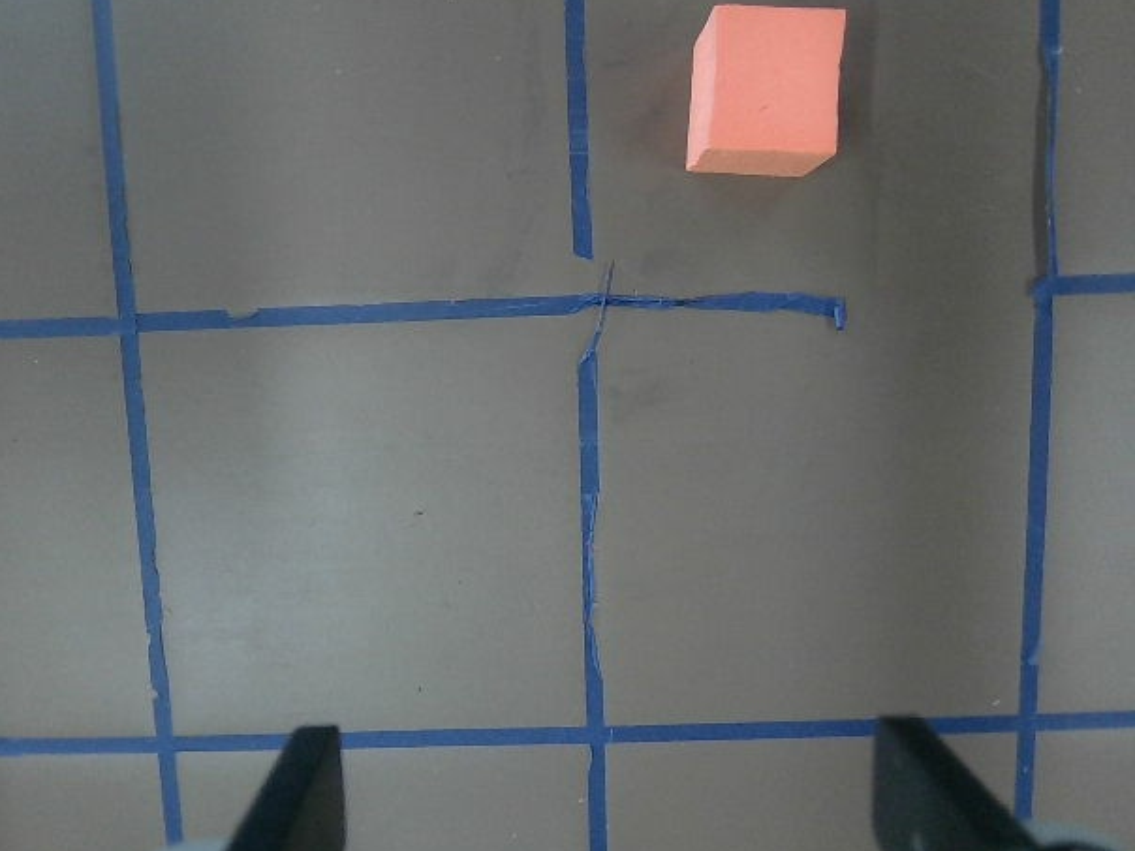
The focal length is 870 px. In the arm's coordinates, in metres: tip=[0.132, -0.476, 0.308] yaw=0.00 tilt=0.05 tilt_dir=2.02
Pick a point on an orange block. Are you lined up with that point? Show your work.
Orange block: at (765, 62)
Spot straight below the gripper: (577, 499)
Error right in the picture ~ 0.087 m
Error up in the picture ~ 0.204 m
Picture right, in the arm's axes = (cos(yaw), sin(yaw)) = (cos(0.00), sin(0.00)) = (1.000, 0.000)
Picture up, in the arm's axes = (-sin(yaw), cos(yaw)) = (0.000, 1.000)
Move = error right * picture right + error up * picture up = 0.087 * (1.000, 0.000) + 0.204 * (0.000, 1.000) = (0.087, 0.204) m
New position = tip + move = (0.132, -0.476) + (0.087, 0.204) = (0.219, -0.272) m
Distance to move = sqrt(0.087**2 + 0.204**2) = 0.222 m
Lined up (within 0.02 m)? 0.222 >= 0.02, so no
